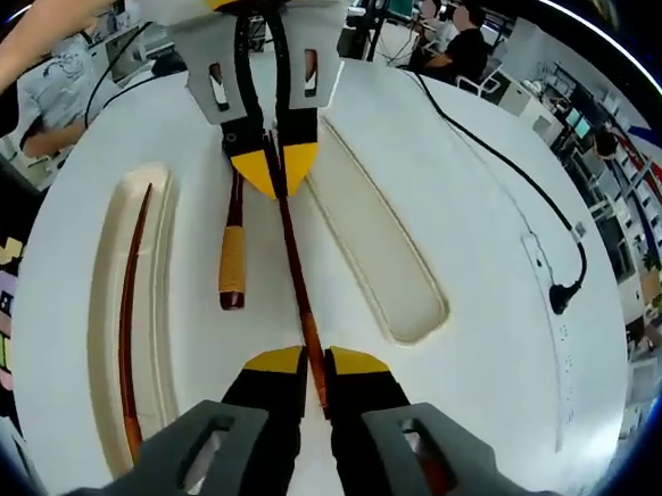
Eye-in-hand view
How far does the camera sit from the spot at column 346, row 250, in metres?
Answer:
I'd estimate 0.163 m.
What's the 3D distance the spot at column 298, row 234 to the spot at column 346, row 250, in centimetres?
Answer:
Looks like 3.4 cm.
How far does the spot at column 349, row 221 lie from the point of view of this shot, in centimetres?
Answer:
Close to 17.6 cm.
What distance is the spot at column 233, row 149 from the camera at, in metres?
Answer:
The depth is 0.121 m.
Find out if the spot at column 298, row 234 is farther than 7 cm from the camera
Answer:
Yes
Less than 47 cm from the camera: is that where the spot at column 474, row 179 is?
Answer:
Yes
